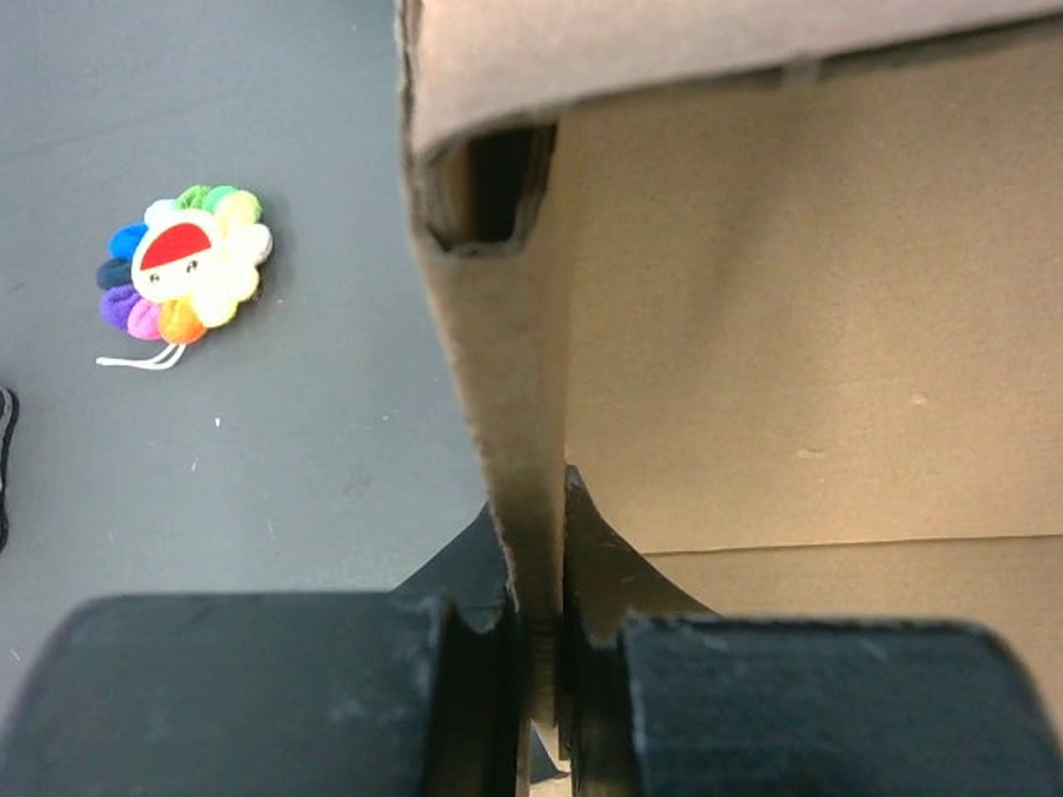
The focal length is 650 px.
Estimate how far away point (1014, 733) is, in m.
0.029
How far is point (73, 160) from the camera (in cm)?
28.6
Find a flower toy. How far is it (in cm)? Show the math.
Location: (175, 281)
Edges: (113, 325), (260, 206)
Size in the image = √((260 − 113)² + (325 − 206)²) = 189 px
Actual size ≈ 7.1 cm
Distance from the camera = focal length × actual size ÷ size in the image = 650 × 7.1 ÷ 189 = 24.4 cm
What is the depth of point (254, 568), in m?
0.231
